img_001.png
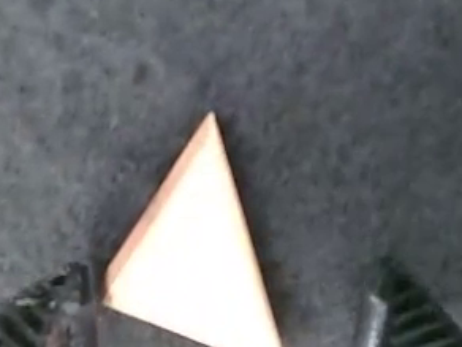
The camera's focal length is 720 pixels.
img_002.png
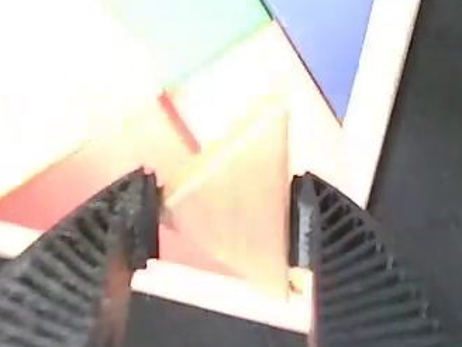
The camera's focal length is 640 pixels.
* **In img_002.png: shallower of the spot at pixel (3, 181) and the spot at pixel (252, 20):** spot at pixel (252, 20)
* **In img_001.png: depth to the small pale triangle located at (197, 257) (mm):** 109
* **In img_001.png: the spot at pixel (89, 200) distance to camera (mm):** 112
